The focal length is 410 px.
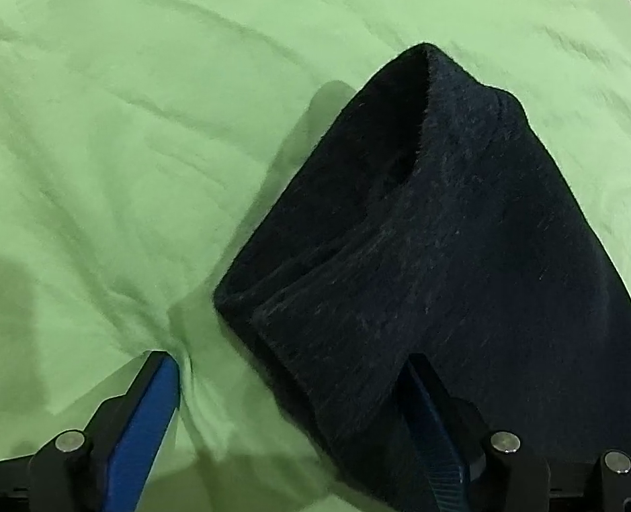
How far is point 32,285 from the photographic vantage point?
0.117 metres

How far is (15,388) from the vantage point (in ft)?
0.357

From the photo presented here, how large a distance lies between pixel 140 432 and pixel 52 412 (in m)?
0.053

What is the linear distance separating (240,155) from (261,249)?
0.037 m

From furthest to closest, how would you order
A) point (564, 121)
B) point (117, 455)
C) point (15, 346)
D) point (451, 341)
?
point (564, 121), point (451, 341), point (15, 346), point (117, 455)

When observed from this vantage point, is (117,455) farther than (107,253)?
No

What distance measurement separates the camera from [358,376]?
11.7cm

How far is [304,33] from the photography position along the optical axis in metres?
0.159

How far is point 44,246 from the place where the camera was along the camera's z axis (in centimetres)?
12.0

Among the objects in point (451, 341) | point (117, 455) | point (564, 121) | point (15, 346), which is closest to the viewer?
point (117, 455)

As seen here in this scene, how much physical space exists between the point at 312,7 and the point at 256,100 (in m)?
0.058

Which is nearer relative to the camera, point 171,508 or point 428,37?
point 171,508

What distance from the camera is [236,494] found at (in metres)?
0.135

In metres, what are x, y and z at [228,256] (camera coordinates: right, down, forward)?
(-0.030, 0.000, 0.140)

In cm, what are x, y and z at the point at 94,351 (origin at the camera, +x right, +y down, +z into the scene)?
(-7.4, 3.3, 12.3)

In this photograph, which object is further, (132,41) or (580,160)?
(580,160)

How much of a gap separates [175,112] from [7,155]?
0.066m

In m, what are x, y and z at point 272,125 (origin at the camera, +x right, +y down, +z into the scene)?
(-0.016, -0.049, 0.150)

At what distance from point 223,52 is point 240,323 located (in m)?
0.103

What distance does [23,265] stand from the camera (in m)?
0.117

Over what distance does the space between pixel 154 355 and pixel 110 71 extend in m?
0.104

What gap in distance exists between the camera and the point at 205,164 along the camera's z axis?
142 mm

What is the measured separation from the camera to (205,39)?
0.143 m
